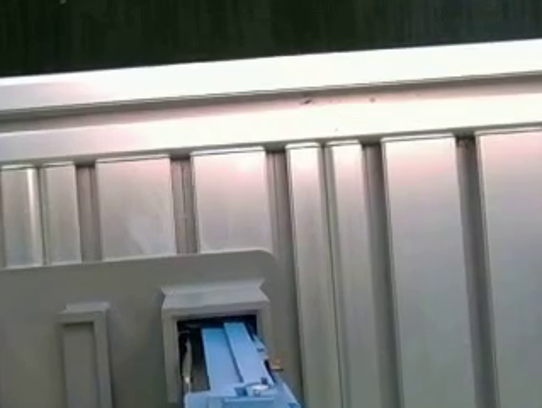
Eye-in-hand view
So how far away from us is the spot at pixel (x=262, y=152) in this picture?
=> 11.1 in
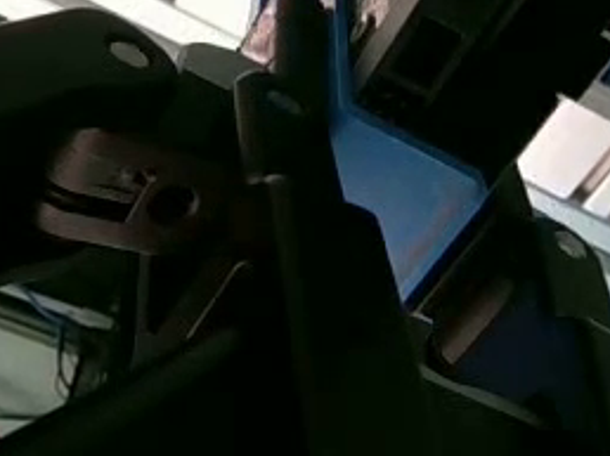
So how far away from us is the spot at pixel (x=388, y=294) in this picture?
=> 3.7 in
